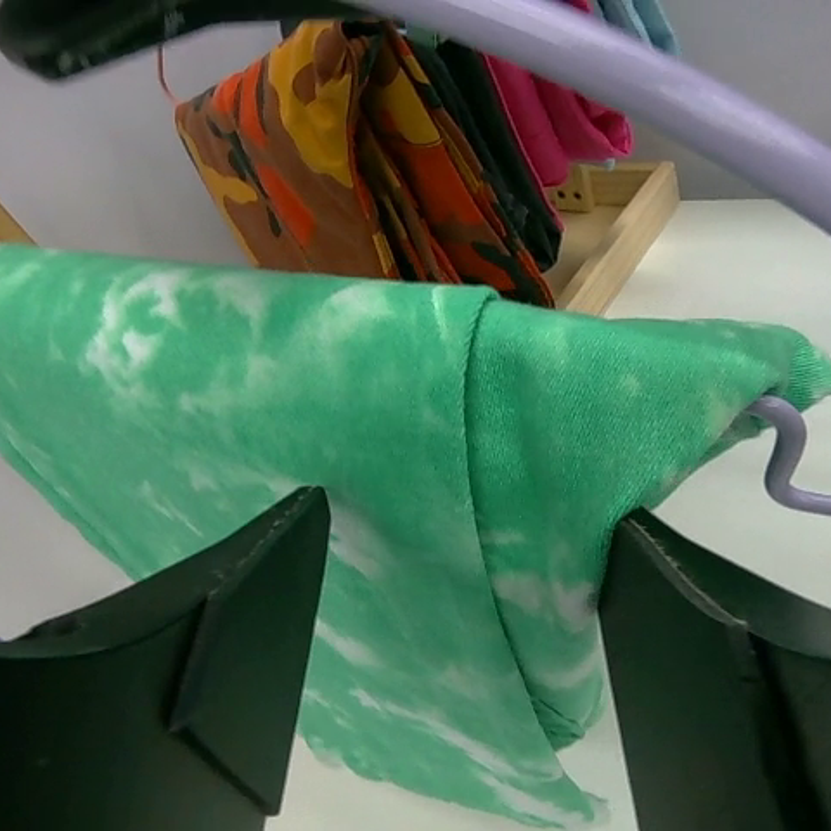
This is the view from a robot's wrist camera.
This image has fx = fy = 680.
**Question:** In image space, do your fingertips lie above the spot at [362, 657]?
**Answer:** yes

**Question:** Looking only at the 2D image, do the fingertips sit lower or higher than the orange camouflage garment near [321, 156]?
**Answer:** lower

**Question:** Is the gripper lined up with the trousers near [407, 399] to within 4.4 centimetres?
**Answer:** yes

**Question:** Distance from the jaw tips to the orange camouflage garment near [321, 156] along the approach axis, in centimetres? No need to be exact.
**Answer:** about 27 centimetres

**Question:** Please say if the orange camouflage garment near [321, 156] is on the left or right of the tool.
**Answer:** left

